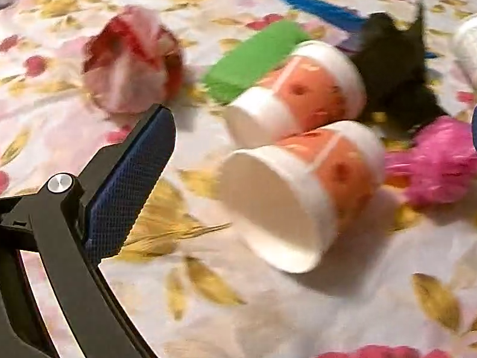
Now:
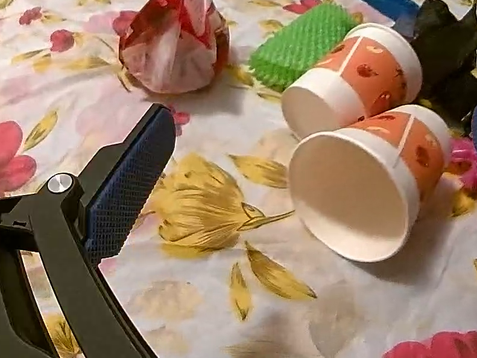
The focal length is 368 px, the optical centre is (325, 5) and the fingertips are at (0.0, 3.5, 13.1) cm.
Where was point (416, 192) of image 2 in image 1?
[333, 208]
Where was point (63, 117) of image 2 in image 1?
[34, 136]
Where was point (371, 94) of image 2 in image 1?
[304, 111]
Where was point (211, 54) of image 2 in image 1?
[160, 75]
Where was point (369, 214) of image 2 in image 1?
[292, 228]
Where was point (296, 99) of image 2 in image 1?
[235, 117]
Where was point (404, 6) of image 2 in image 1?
[350, 21]
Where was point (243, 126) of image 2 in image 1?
[193, 142]
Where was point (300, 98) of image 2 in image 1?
[238, 116]
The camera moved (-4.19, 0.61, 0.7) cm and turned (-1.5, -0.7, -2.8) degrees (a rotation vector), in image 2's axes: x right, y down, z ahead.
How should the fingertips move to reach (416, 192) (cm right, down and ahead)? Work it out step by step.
Same point in image 1: (333, 208)
Lens distortion: too large to triangulate
Depth ≈ 14.9 cm
Right of the camera ≈ 4.2 cm
Down from the camera ≈ 8.5 cm
Offset = (right, down, depth) − fingertips = (4.2, 8.5, 14.9) − (0.0, 3.5, 13.1) = (4.2, 5.0, 1.8) cm
If I closed now, would that point be between the fingertips? no
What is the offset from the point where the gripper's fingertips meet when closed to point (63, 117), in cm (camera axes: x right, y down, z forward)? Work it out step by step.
Same point in image 1: (34, 136)
Lens distortion: too large to triangulate
Depth ≈ 19.7 cm
Right of the camera ≈ -18.0 cm
Down from the camera ≈ 7.7 cm
Offset = (right, down, depth) − fingertips = (-18.0, 7.7, 19.7) − (0.0, 3.5, 13.1) = (-18.0, 4.2, 6.6) cm
If I closed now, would that point be between the fingertips? no
